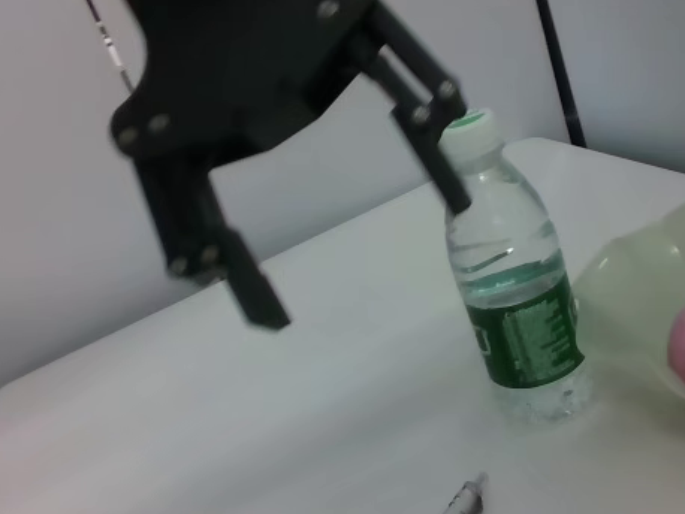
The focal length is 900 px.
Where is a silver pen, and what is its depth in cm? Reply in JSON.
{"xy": [461, 513], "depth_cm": 46.0}
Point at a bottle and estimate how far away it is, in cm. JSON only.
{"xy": [504, 254], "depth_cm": 47.0}
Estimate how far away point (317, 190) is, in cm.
90.2
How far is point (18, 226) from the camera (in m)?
0.800
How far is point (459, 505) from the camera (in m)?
0.463
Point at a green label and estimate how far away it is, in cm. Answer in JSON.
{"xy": [524, 338], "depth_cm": 48.3}
